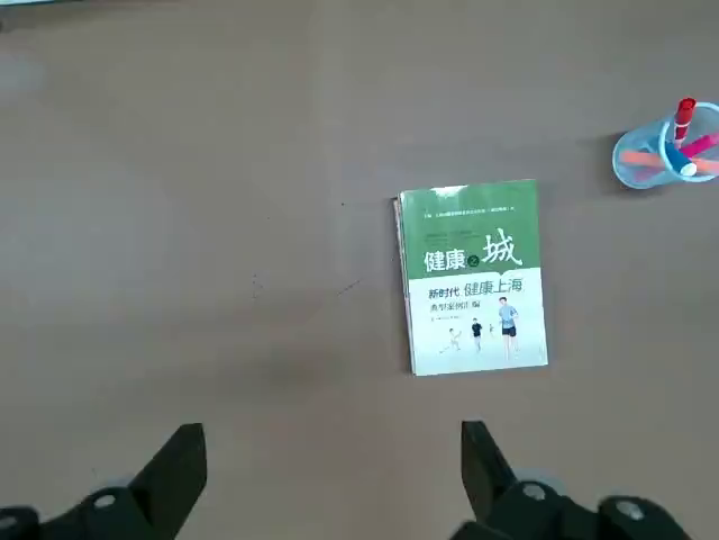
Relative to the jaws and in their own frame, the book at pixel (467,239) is 143 mm right, 50 mm up and 407 mm forward.
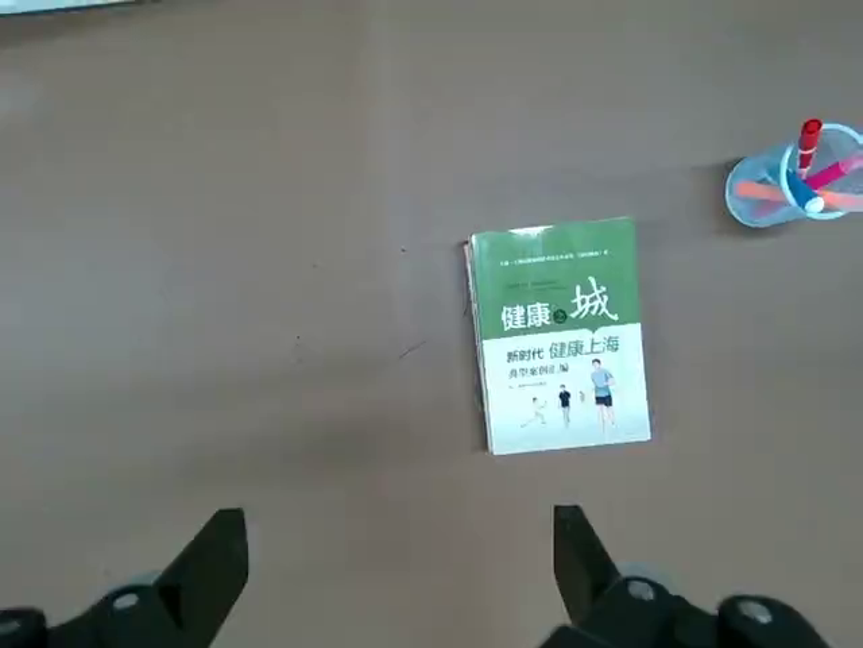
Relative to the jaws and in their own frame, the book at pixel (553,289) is 135 mm right, 47 mm up and 408 mm forward.
